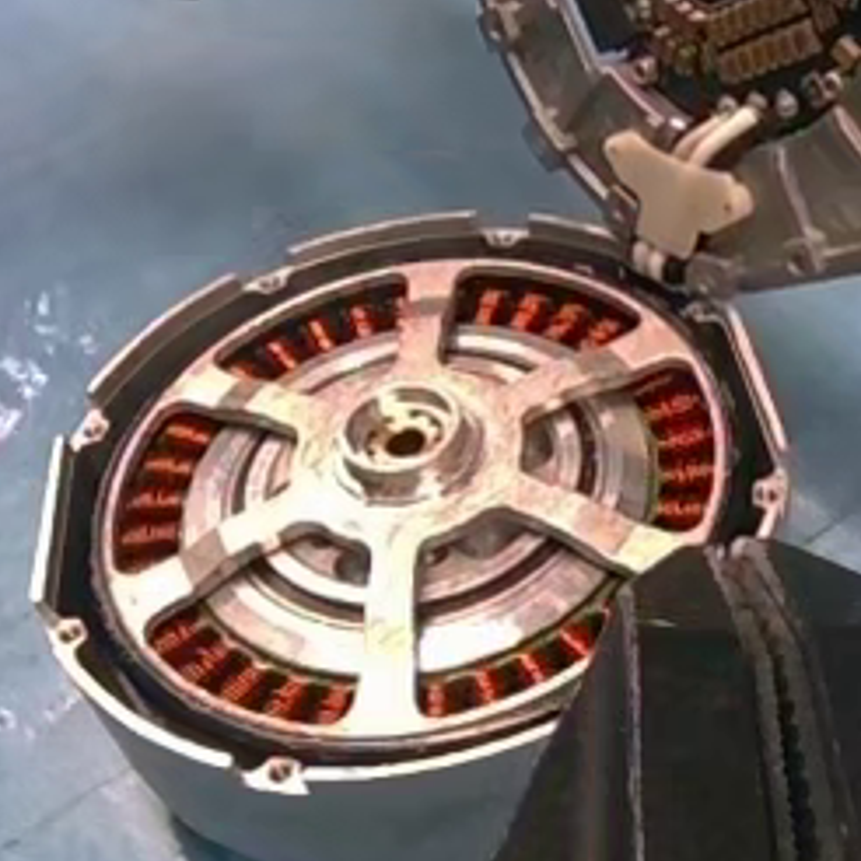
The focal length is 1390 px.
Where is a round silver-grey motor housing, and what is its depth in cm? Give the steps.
Location: (358, 498)
Edge pixels: (152, 786), (614, 246)
Size in the image = √((614 − 152)² + (786 − 246)²) = 711 px
Real size ≈ 9.8 cm
Depth = focal length × real size ÷ size in the image = 1390 × 9.8 ÷ 711 = 19.2 cm
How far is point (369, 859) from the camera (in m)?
0.16
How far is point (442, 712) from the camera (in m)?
0.16
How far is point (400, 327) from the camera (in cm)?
20.3
